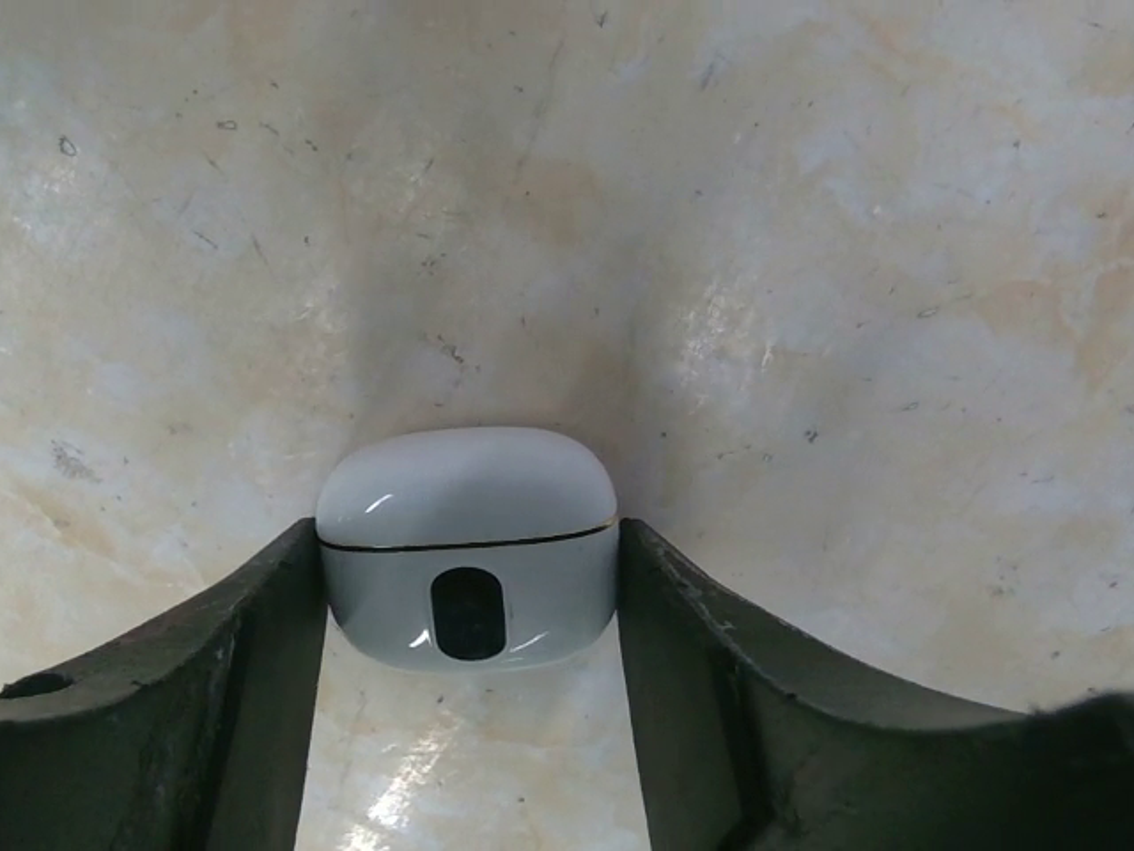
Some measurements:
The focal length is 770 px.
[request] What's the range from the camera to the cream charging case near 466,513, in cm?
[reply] Approximately 12.9 centimeters.
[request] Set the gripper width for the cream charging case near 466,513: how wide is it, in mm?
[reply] My estimate is 51 millimeters.
